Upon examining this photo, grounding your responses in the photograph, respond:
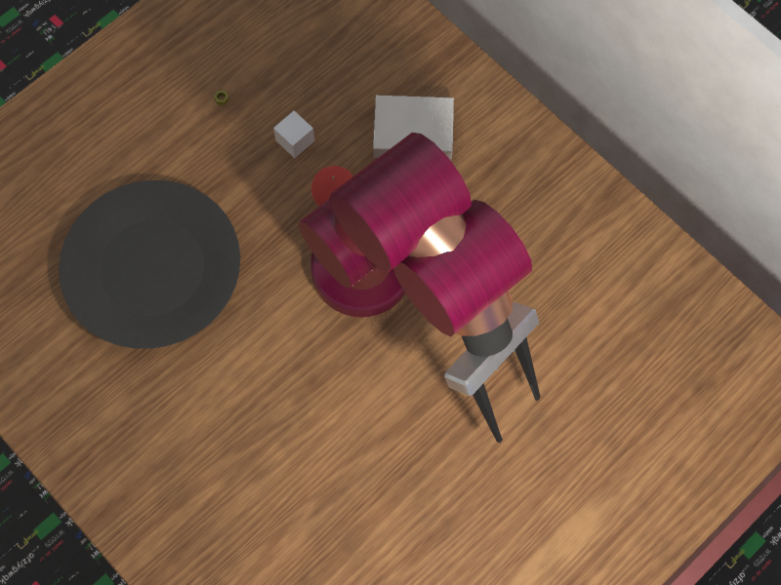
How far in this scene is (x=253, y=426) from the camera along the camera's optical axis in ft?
5.56

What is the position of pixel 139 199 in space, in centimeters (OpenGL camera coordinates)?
(-36.7, 13.6, -179.4)

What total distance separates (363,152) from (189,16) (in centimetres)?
36.1

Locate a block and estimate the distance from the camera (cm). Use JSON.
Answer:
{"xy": [294, 134], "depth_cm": 180.1}

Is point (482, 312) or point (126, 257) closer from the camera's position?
point (482, 312)

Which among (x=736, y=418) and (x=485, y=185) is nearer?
(x=736, y=418)

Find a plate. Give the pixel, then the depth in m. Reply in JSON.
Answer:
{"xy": [149, 264], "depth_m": 1.771}

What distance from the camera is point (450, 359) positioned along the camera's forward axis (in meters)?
1.73

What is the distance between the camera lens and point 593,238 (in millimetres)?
1790

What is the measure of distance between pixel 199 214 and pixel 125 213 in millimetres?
109

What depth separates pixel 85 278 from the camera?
1.76 m

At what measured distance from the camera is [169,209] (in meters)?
1.79

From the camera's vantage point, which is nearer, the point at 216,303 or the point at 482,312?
the point at 482,312

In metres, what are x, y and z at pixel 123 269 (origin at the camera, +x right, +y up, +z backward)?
(-0.384, 0.033, -1.768)

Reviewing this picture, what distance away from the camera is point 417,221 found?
1.35 metres

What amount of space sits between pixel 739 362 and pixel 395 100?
2.050ft

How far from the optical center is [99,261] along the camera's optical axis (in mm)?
1771

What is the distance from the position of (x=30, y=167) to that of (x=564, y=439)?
0.88m

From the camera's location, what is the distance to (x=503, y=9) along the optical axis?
2.03m
